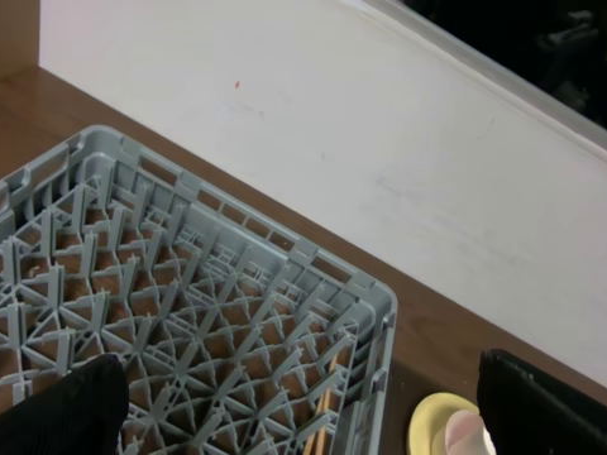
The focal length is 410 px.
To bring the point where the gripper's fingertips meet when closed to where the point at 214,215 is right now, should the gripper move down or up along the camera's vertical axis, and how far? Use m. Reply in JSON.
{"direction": "up", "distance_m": 0.051}

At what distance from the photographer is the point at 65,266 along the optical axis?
1.649 ft

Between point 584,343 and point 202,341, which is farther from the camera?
point 584,343

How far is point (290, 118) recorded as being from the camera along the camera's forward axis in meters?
0.66

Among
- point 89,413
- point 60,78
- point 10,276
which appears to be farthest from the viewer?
point 60,78

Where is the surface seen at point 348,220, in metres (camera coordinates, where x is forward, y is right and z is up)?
(0.745, 0.080, 0.012)

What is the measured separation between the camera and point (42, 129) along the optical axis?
0.64 meters

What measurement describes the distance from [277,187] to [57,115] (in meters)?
0.39

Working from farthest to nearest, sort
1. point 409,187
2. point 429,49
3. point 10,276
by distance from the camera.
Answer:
point 409,187
point 429,49
point 10,276

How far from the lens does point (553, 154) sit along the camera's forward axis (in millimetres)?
589

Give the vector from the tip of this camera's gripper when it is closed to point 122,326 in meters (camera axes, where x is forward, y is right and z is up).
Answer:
(0.381, -0.210, -0.082)

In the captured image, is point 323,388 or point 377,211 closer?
point 323,388

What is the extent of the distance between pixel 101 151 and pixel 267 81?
26.6 cm

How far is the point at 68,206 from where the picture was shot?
55.3cm

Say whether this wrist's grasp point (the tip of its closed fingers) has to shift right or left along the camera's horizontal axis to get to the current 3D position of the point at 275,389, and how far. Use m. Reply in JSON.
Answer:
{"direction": "left", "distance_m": 0.033}

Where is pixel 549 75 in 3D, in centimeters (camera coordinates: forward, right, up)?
(60.5, 36.2, 22.4)

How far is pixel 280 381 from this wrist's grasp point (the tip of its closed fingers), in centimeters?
45.4

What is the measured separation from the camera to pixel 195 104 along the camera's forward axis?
0.69 m

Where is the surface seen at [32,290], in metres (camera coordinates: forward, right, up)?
(0.465, -0.313, -0.072)

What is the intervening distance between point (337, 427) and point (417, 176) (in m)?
0.39

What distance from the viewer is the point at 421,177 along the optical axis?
0.66 m

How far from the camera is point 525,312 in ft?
2.49

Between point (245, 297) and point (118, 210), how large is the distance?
0.21m

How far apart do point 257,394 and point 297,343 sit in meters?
0.09

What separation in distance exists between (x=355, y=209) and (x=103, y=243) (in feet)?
1.34

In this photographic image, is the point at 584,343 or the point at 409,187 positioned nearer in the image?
the point at 409,187

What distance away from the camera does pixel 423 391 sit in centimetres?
61.8
